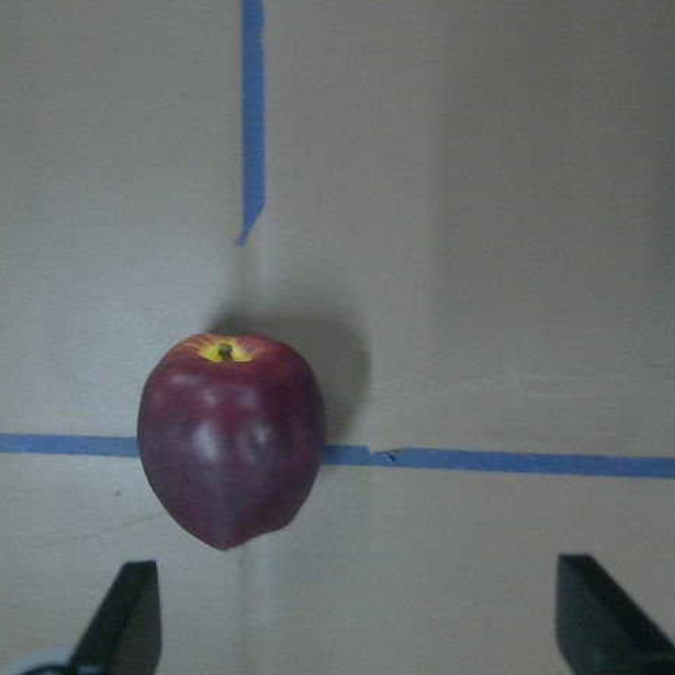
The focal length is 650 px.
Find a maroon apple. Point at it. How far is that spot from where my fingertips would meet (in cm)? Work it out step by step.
Where the fingertips would meet: at (353, 573), depth ≈ 16.0 cm
Maroon apple: at (232, 407), depth ≈ 25.1 cm
Forward = object depth - fingertip depth = 25.1 - 16.0 = 9.1 cm
Right of the fingertips ≈ -4.0 cm
Down from the fingertips ≈ -3.1 cm
Total distance = sqrt(forward^2 + right^2 + down^2) = sqrt(9.1^2 + (-4.0)^2 + (-3.1)^2) = 10.4 cm
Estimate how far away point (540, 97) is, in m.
0.276
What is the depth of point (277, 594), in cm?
32.9
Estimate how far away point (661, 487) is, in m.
0.301
